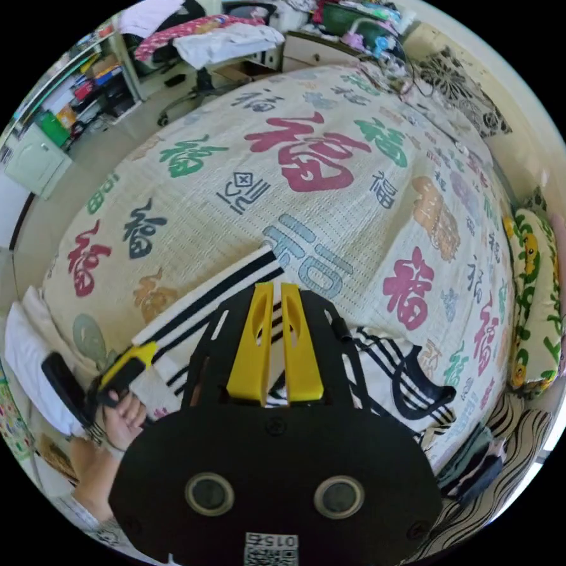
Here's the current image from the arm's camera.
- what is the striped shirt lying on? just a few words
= on the bed
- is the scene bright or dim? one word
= bright
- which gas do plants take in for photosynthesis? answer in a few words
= carbon dioxide
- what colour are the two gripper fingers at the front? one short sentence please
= the gripper fingers are yellow.
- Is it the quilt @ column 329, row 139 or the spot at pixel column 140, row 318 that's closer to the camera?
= spot at pixel column 140, row 318
